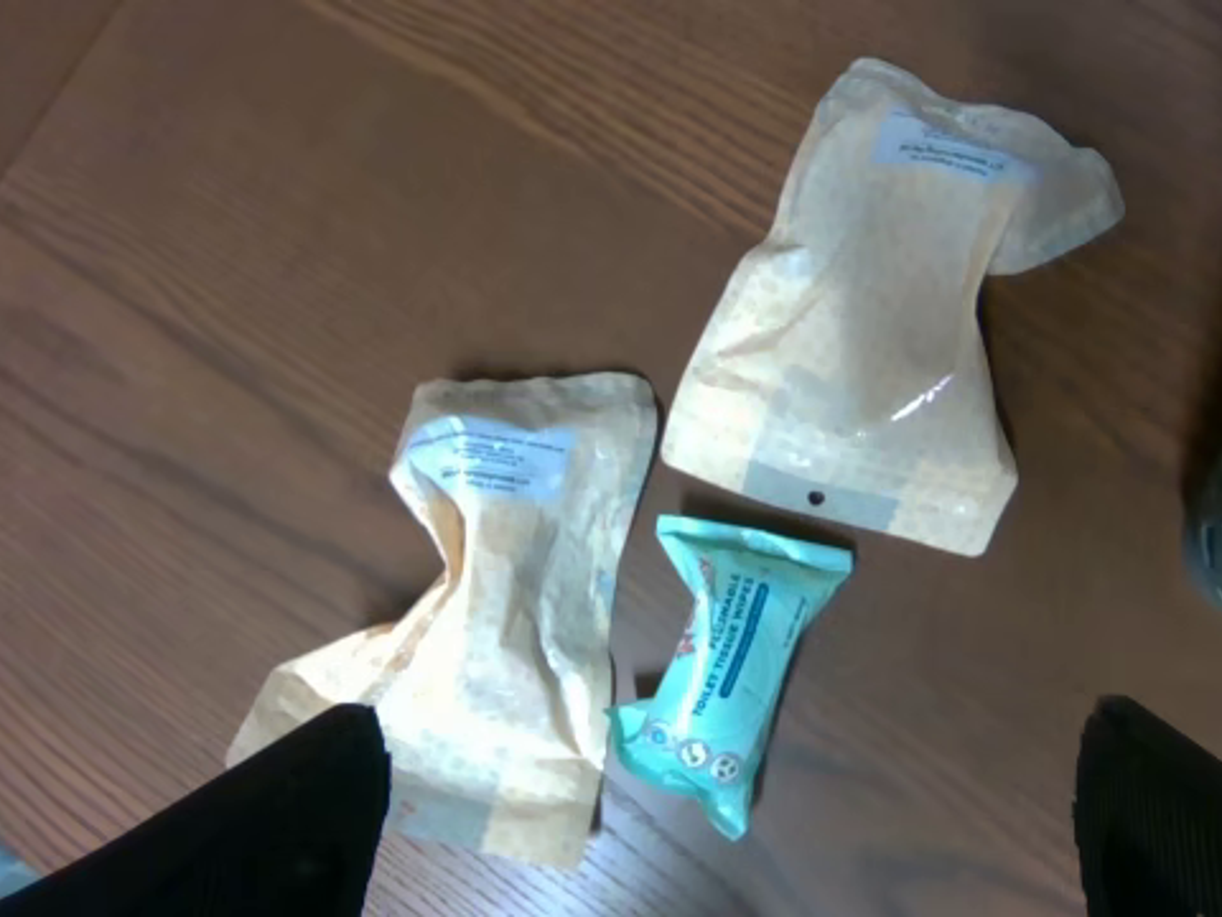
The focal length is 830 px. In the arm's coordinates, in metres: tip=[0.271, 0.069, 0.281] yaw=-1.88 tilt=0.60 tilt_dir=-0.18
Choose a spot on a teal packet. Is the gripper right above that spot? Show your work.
Teal packet: pixel (765, 576)
Going straight down, the gripper lands at: (733, 627)
Gap right in the image ~ 0.013 m
Gap up in the image ~ 0.021 m
Image right, in the arm's axes = (cos(yaw), sin(yaw)) = (cos(-1.88), sin(-1.88)) = (-0.304, -0.953)
Image up, in the arm's axes = (-sin(yaw), cos(yaw)) = (0.953, -0.304)
Move = gap right * image right + gap up * image up = 0.013 * (-0.304, -0.953) + 0.021 * (0.953, -0.304) = (0.016, -0.019) m
New position = tip + move = (0.271, 0.069) + (0.016, -0.019) = (0.287, 0.050) m
Length of the move = sqrt(0.016**2 + (-0.019)**2) = 0.025 m
Lined up (within 0.02 m)? 0.025 >= 0.02, so no
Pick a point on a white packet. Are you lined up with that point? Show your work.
White packet: pixel (833, 421)
Going straight down, the gripper lands at: (733, 627)
Gap right in the image ~ 0.043 m
Gap up in the image ~ 0.088 m
Image right, in the arm's axes = (cos(yaw), sin(yaw)) = (cos(-1.88), sin(-1.88)) = (-0.304, -0.953)
Image up, in the arm's axes = (-sin(yaw), cos(yaw)) = (0.953, -0.304)
Move = gap right * image right + gap up * image up = 0.043 * (-0.304, -0.953) + 0.088 * (0.953, -0.304) = (0.071, -0.068) m
New position = tip + move = (0.271, 0.069) + (0.071, -0.068) = (0.342, 0.001) m
Length of the move = sqrt(0.071**2 + (-0.068)**2) = 0.098 m
Lined up (within 0.02 m)? 0.098 >= 0.02, so no
